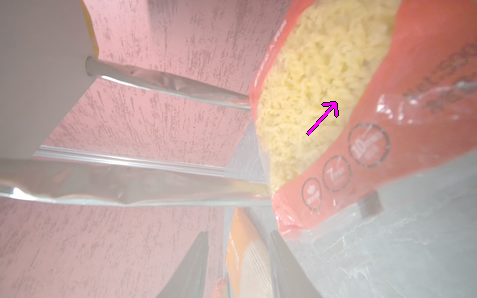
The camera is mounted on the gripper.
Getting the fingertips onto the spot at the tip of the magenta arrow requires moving 69 mm right, 60 mm up and 50 mm forward.
